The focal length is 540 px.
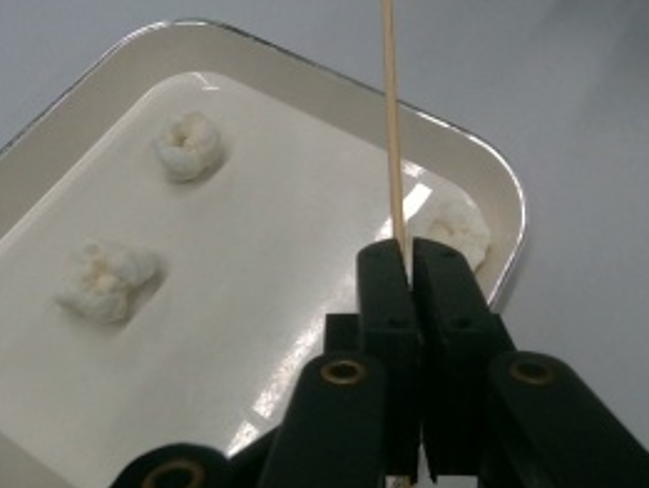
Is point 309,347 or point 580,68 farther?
point 580,68

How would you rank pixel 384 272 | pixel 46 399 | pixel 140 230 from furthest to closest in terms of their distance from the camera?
pixel 140 230, pixel 46 399, pixel 384 272

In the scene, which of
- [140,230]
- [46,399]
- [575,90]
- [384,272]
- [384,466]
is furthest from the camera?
[575,90]

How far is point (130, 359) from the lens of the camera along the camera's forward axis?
0.514 ft

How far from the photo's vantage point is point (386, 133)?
18.1cm

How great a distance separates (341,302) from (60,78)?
140 mm

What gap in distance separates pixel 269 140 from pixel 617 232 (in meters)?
0.120

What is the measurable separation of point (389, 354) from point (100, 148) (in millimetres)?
151

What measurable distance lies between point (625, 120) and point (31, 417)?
0.215 meters

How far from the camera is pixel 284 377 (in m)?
0.152

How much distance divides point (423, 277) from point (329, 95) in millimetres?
110

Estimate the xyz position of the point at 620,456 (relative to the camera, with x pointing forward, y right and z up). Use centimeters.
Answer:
(5.3, 3.0, -2.2)

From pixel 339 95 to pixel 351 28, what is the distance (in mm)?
51

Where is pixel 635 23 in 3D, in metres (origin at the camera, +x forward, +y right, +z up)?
(0.213, 0.126, 0.089)

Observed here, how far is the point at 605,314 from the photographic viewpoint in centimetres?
15.8

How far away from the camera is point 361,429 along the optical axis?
6.0 centimetres

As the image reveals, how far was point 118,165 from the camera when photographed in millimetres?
187

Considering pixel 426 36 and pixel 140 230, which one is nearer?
pixel 140 230

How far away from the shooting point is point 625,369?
0.150m

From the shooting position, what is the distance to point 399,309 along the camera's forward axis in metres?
0.081

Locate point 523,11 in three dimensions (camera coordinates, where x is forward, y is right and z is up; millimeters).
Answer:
(219, 82, 96)

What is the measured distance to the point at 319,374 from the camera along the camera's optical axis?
0.070 m

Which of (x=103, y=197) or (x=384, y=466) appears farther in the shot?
(x=103, y=197)
